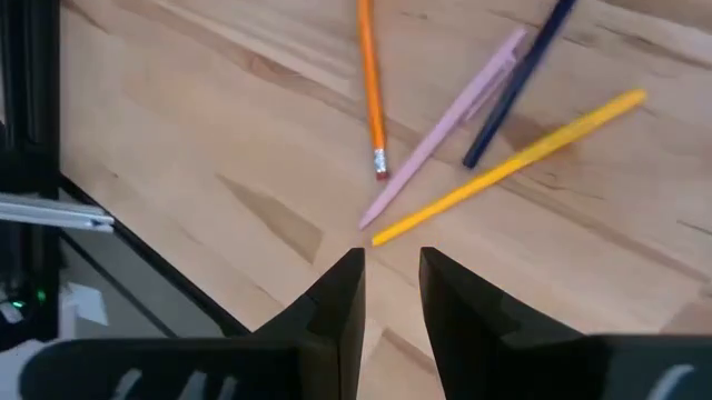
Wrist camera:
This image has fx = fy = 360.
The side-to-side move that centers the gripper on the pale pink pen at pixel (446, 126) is 3.6 cm right.
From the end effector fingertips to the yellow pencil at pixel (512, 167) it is 11.0 cm.
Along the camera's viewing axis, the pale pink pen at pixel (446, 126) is 19.9 cm out.
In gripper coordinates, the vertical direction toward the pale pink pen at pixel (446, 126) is up.
